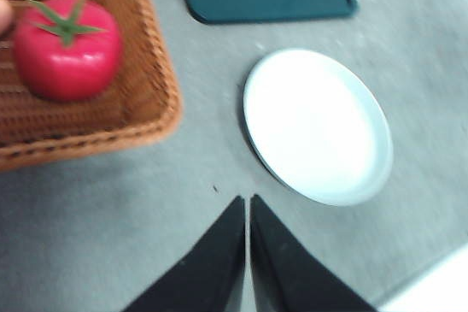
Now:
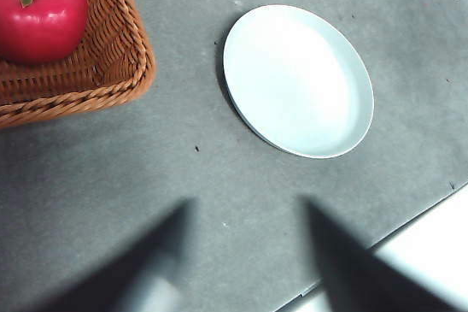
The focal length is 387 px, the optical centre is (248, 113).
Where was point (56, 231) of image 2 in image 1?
[74, 268]
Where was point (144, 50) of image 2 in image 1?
[173, 93]
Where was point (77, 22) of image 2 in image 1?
[111, 64]
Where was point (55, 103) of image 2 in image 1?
[86, 142]
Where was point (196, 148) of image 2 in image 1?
[215, 188]
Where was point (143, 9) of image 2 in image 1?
[171, 51]
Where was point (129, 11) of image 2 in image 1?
[161, 55]
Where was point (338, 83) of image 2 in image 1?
[356, 128]
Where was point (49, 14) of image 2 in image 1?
[87, 56]
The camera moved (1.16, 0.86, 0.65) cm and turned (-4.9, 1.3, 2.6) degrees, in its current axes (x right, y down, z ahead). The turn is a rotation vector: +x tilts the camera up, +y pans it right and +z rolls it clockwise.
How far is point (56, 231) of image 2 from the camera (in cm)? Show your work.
Same point in image 1: (74, 268)
Lens distortion: small
Corrected for the turn = (74, 268) rotated by (4.9, -1.3, -2.6) degrees = (75, 240)
Parallax in x = 75 − 56 = 19 px
Pixels from centre = 75 − 248 = -173 px
Depth = (focal length × move right − pixels from centre × move ahead) ÷ parallax = (387 × 1.16 − (-173) × 0.65) ÷ 19 = (448.92 − (-112.45)) ÷ 19 = 561.37 ÷ 19 = 29.5 cm
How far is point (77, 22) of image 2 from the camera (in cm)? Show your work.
Same point in image 1: (111, 64)
Lens distortion: small
Corrected for the turn = (111, 64) rotated by (4.9, -1.3, -2.6) degrees = (96, 36)
Parallax in x = 96 − 77 = 19 px
Pixels from centre = 96 − 248 = -152 px
Depth = (focal length × move right − pixels from centre × move ahead) ÷ parallax = (387 × 1.16 − (-152) × 0.65) ÷ 19 = (448.92 − (-98.8)) ÷ 19 = 547.72 ÷ 19 = 28.8 cm
